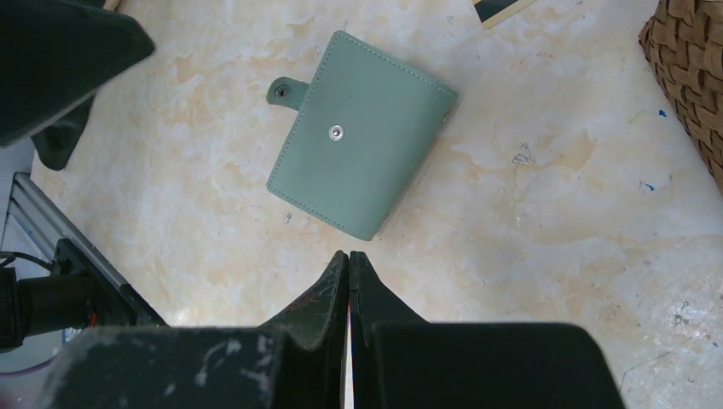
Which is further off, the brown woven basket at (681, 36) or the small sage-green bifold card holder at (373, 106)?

The small sage-green bifold card holder

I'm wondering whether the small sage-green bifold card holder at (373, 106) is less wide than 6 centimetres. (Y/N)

N

